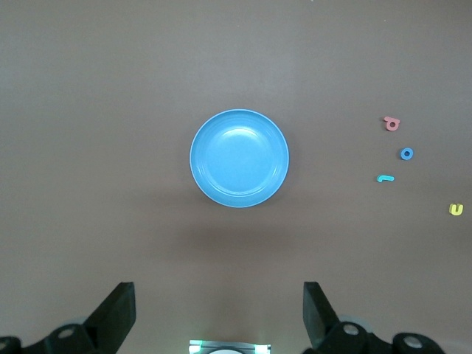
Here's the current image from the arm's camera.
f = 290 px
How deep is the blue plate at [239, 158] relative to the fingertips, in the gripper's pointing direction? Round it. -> Approx. 43 centimeters.
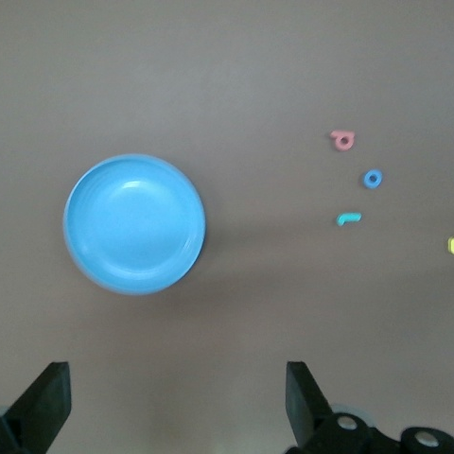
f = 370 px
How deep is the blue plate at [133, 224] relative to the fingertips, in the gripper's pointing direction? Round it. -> Approx. 37 centimeters.
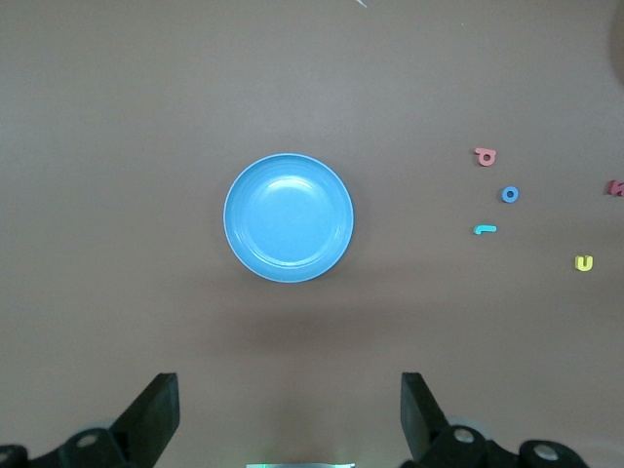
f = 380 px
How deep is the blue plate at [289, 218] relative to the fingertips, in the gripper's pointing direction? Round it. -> Approx. 44 centimeters.
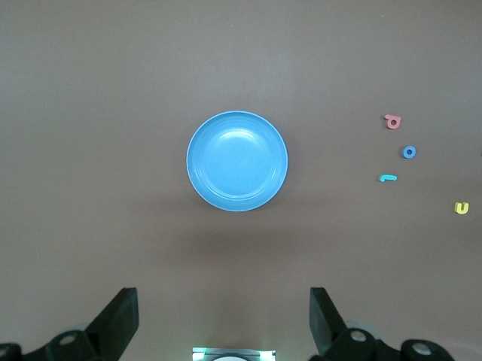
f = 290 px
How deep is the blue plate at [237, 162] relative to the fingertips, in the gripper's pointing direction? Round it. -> Approx. 43 centimeters.
